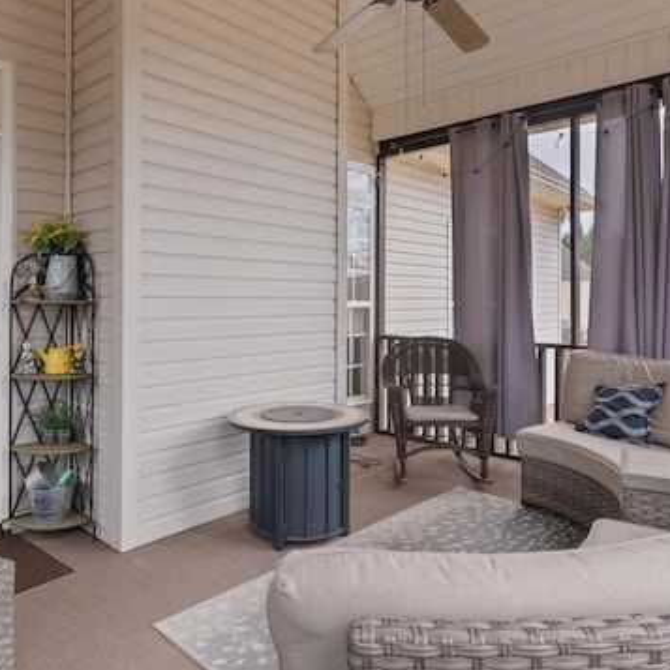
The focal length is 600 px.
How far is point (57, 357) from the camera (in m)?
3.19
